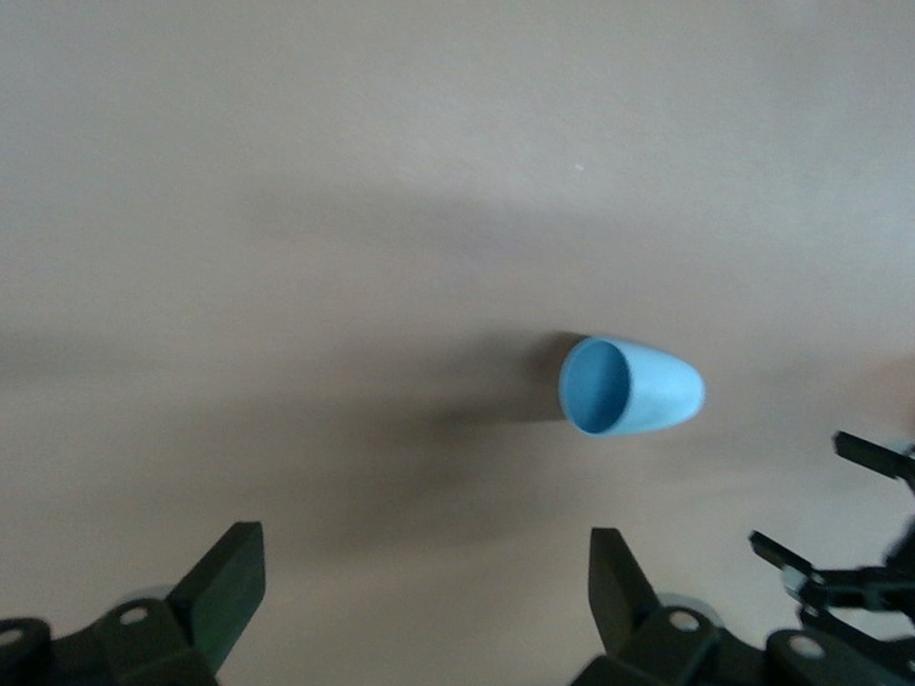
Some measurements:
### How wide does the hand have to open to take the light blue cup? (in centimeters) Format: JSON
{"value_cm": 7.1}

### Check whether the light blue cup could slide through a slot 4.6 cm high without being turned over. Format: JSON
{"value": false}

